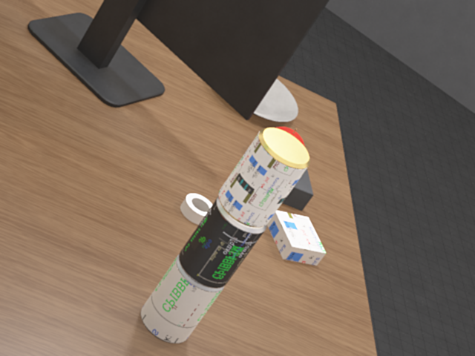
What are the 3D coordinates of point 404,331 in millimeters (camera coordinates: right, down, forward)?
(467, 429, 3722)

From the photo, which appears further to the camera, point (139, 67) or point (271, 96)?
point (271, 96)

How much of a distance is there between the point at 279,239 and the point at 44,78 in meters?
0.45

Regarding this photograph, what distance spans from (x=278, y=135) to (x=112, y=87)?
23.97 inches

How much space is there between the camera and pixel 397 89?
16.395 ft

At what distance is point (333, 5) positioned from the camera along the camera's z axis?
5233mm

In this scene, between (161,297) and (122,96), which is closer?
(161,297)

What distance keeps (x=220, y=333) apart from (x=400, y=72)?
3.40 metres

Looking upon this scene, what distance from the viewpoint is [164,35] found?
2169mm

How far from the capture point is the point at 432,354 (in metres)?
3.71

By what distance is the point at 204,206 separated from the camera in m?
2.06

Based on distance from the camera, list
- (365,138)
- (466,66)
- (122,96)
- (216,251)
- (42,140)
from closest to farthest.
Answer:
(216,251) → (42,140) → (122,96) → (365,138) → (466,66)

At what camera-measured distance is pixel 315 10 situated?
2017 millimetres

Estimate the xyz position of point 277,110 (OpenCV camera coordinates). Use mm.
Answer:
(73, -124, 2451)

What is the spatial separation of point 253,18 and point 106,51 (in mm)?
276

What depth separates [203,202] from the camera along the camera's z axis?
206.1 centimetres

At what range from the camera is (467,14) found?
5.08m
